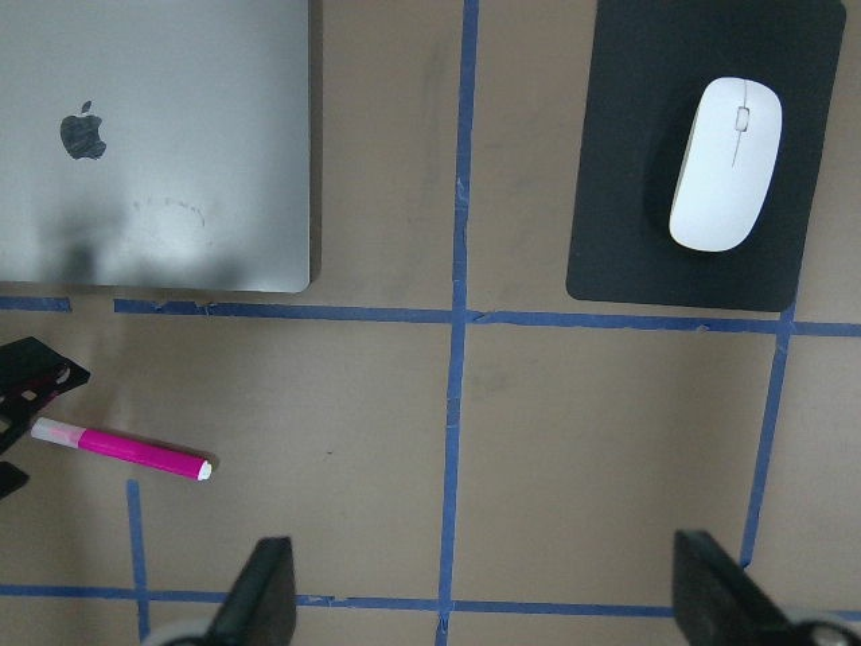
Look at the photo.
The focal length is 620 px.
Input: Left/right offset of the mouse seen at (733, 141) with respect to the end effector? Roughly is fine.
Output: Right by 0.18 meters
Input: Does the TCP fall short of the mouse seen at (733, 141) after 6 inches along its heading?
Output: Yes
